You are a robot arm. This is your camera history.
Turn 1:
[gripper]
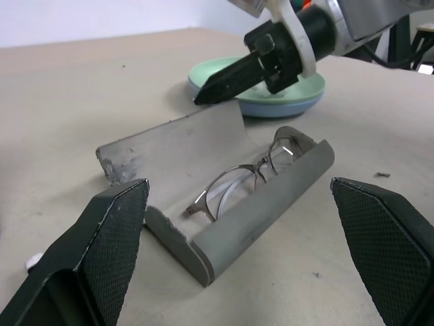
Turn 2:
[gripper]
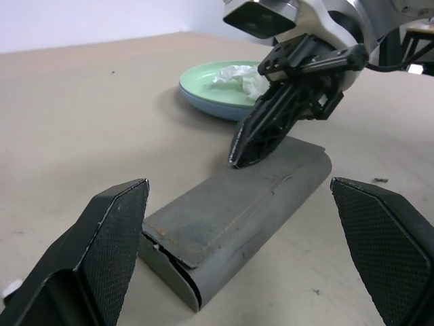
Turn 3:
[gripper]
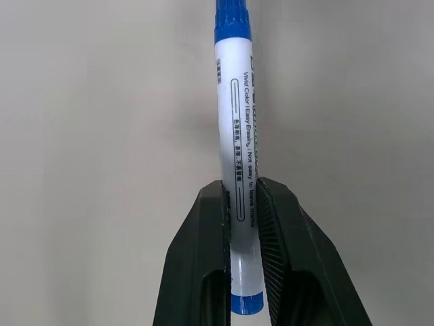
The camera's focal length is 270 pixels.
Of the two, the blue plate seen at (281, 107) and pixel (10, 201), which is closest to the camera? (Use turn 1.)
pixel (10, 201)
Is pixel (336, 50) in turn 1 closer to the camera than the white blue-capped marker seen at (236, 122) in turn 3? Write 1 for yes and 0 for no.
0
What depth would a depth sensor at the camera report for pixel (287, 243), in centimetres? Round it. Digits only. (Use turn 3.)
6
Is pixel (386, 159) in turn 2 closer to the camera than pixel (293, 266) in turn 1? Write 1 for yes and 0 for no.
0
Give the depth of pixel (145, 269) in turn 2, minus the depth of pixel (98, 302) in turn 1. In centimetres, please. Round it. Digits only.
9
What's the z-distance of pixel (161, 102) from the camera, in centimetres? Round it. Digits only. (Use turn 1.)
36
